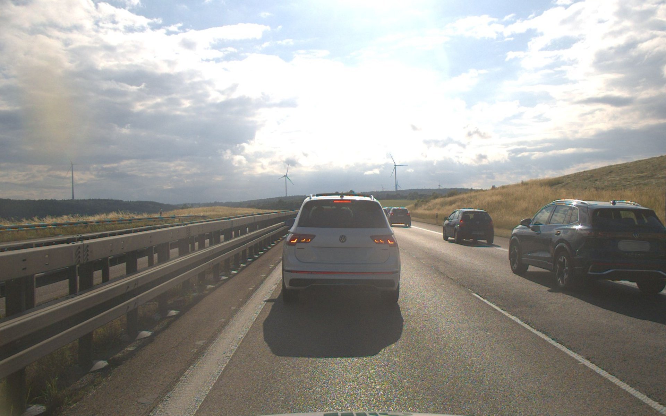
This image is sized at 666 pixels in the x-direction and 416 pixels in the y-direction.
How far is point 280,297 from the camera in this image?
922cm

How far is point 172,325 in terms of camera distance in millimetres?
7467

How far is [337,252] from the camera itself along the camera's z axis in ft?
25.9

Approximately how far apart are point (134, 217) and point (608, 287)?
42.3m

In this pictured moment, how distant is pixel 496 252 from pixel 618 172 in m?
69.7

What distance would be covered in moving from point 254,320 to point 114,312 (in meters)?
2.52

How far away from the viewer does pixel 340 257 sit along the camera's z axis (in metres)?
7.99

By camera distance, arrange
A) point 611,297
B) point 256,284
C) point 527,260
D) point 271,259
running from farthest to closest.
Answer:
1. point 271,259
2. point 527,260
3. point 256,284
4. point 611,297

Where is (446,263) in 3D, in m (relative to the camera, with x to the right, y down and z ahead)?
(2.89, 1.49, 14.95)

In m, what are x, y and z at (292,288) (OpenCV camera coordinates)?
(-0.65, 1.14, 7.99)

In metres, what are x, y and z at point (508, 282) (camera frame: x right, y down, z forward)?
(3.40, 1.49, 11.21)

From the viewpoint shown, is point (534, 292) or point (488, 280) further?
point (488, 280)

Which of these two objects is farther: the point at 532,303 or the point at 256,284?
the point at 256,284

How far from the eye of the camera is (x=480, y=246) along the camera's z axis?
21.6 metres

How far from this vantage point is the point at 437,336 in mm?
6679

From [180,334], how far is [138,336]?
625 millimetres

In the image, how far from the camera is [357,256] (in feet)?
26.1

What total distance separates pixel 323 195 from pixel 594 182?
231 feet

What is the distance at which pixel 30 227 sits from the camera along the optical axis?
30.0 metres

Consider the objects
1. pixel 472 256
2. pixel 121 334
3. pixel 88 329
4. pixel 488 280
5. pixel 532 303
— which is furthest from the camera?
pixel 472 256

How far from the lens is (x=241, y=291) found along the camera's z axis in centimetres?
993

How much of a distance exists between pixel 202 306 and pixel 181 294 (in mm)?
1725

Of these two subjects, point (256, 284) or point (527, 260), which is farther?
point (527, 260)
